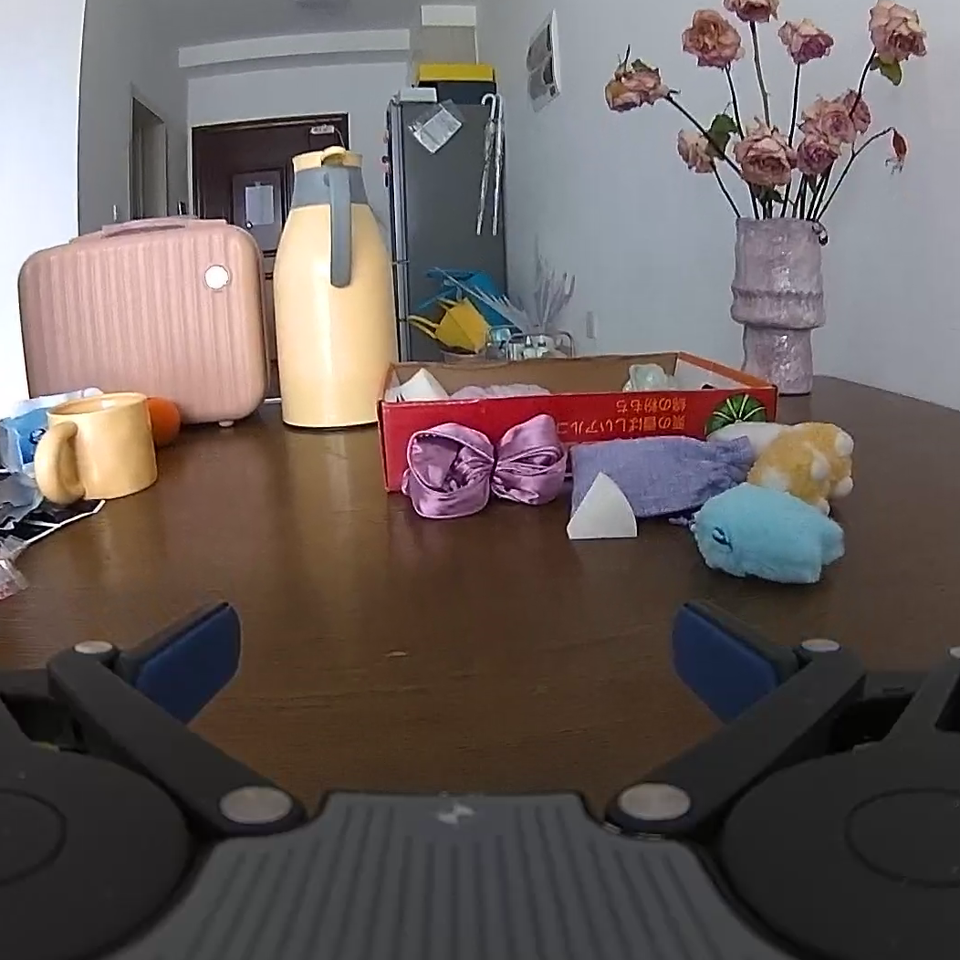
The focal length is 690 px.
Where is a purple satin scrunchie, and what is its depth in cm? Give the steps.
Position in the image: (531, 467)
Edge pixels: (524, 503), (540, 414)
Size in the image = √((540 - 524)² + (503 - 414)²) = 90 px
Physical size ≈ 6.3 cm
Depth = focal length × physical size / size in the image = 690 × 6.3 / 90 = 48.3 cm
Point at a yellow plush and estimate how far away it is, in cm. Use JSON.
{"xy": [809, 459], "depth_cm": 39.0}
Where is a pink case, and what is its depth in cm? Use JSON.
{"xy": [151, 307], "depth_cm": 69.6}
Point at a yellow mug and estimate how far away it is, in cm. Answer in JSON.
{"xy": [95, 451], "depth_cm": 49.7}
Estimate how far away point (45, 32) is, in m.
2.191
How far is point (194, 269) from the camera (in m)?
0.697
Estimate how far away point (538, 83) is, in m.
2.379
